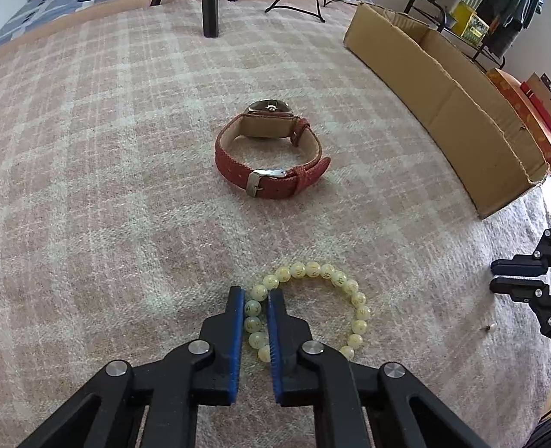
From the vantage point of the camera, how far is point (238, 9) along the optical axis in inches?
10.16

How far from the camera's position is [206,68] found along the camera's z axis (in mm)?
185

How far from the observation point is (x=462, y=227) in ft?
0.578

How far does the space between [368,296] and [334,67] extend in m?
0.215

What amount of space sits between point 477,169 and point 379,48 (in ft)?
0.503

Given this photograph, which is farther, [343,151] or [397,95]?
[397,95]

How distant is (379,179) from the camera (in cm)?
17.1

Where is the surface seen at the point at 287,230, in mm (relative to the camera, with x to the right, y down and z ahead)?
(7, 3, 139)

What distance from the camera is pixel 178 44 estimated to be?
0.646 feet

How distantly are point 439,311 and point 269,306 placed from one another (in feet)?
0.379

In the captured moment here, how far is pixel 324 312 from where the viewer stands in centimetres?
12.5

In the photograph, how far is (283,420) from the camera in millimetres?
99

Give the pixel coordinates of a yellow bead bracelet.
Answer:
[339,296]

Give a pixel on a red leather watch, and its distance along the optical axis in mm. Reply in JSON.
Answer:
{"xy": [269, 159], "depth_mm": 156}

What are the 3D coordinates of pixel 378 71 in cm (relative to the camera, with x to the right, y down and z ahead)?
(11.3, -16.2, 23.7)

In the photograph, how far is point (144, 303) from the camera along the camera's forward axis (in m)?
0.106

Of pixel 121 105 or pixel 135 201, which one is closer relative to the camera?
pixel 135 201

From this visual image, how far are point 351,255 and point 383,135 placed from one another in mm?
112

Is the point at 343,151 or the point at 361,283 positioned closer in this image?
the point at 361,283
